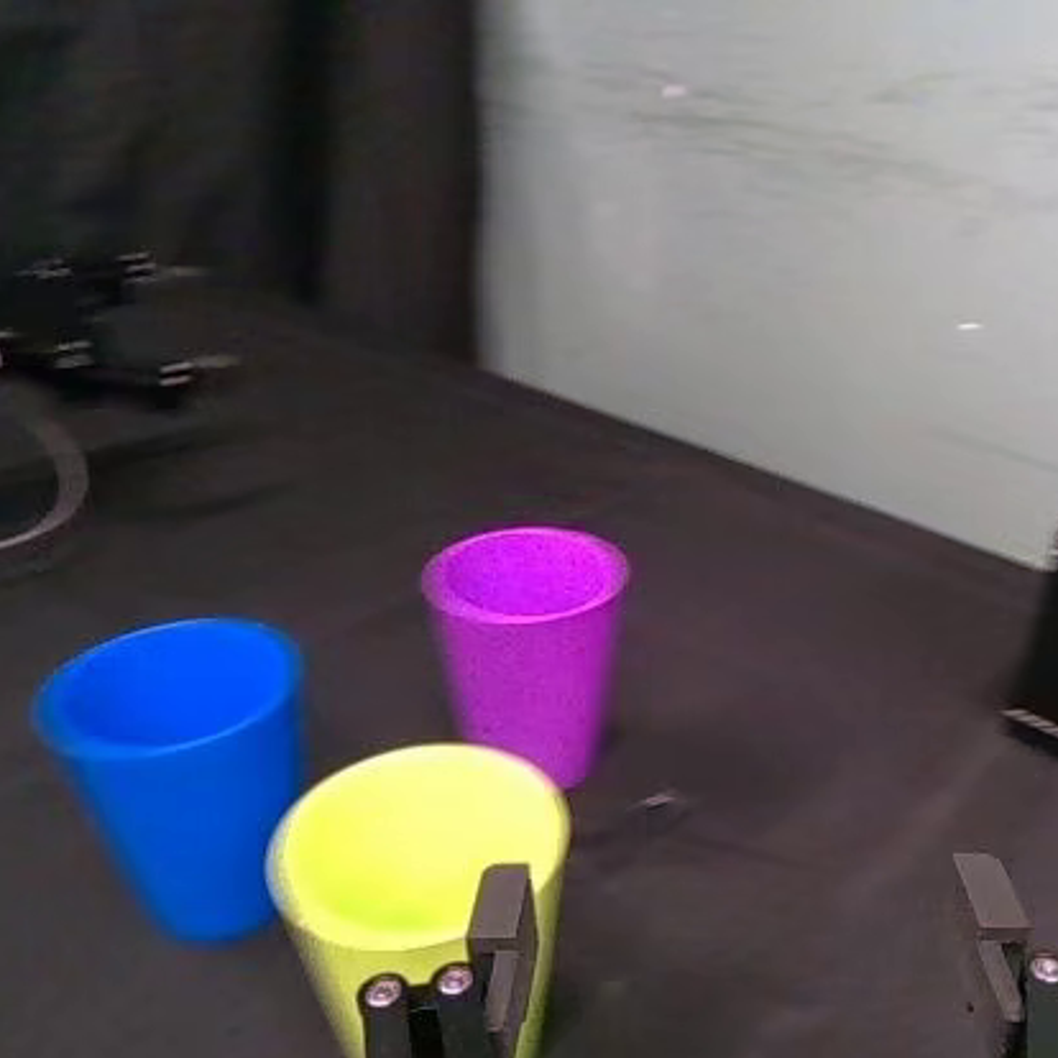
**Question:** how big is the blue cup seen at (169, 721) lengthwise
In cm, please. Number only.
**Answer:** 9.1

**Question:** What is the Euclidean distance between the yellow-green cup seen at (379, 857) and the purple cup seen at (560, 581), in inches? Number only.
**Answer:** 5.5

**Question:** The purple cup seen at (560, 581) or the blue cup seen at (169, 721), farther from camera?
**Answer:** purple cup

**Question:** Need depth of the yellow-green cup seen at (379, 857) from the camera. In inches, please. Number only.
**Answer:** 10.1

